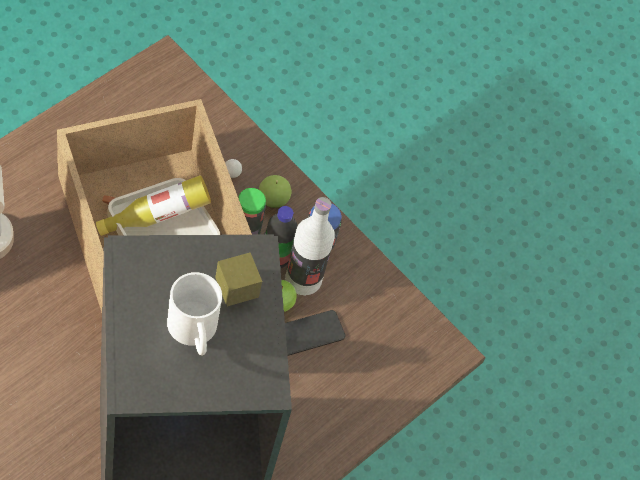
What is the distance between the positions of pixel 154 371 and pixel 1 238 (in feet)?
2.876

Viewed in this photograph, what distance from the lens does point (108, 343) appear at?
7.606ft

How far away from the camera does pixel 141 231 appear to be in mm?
3108

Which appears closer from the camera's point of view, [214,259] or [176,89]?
[214,259]

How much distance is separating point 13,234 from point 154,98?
0.454 m

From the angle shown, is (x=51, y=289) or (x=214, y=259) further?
(x=51, y=289)

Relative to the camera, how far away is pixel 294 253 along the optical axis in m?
3.028

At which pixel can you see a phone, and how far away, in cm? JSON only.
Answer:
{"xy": [313, 332], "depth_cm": 308.6}

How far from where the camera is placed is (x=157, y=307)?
2.360 m

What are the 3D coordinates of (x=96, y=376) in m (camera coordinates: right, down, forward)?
(-0.435, 0.265, 2.985)

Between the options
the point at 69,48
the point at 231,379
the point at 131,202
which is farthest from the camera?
the point at 69,48

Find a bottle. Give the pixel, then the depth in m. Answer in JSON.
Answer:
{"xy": [284, 232], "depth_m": 3.042}

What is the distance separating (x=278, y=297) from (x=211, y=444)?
347mm

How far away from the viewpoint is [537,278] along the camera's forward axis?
14.054ft

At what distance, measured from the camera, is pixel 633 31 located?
4.773 meters

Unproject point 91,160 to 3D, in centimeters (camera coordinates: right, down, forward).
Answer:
(-47.1, -16.4, 316.7)

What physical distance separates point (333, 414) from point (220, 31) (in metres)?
1.849

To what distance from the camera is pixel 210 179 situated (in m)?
3.163

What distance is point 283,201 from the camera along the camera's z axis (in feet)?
10.471
